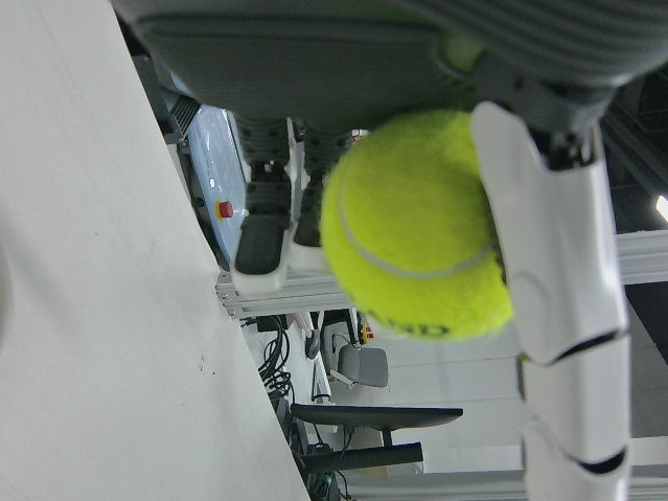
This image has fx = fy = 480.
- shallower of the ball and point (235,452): the ball
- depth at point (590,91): 67 millimeters
